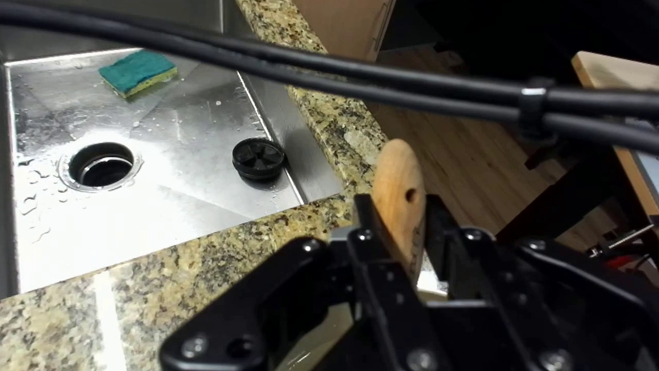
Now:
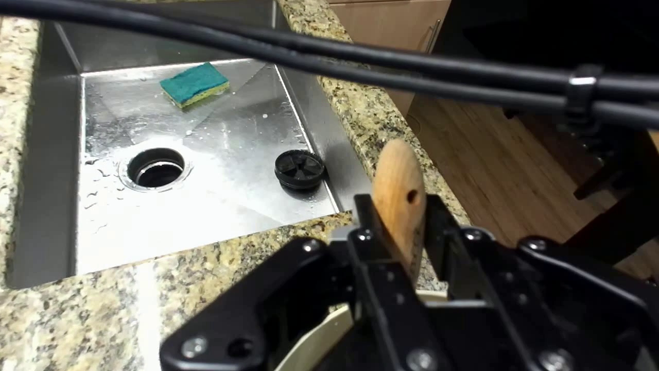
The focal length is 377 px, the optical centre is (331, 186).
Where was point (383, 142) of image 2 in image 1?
[343, 128]
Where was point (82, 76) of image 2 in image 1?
[7, 66]
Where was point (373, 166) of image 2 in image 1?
[334, 154]
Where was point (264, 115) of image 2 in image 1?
[218, 102]
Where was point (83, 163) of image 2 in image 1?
[16, 164]
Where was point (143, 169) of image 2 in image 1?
[87, 167]
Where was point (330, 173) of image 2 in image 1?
[291, 161]
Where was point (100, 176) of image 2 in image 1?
[37, 178]
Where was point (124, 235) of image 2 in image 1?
[71, 240]
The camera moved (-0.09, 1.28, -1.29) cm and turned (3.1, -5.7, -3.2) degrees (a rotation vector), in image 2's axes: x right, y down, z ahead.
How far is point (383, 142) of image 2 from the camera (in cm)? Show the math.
Match in image 1: (343, 128)
Lens distortion: small
With the camera's turn undone = (343, 128) rotated by (-3.1, 5.7, 3.2) degrees = (383, 150)
Parallax in y = 150 − 142 = 8 px, too small to triangulate
Depth ≈ 51.9 cm
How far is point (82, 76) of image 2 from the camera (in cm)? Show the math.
Match in image 1: (7, 66)
Lens distortion: small
With the camera's turn undone = (7, 66) rotated by (-3.1, 5.7, 3.2) degrees = (77, 81)
Parallax in x = 77 − 82 = -5 px, too small to triangulate
Depth ≈ 72.6 cm
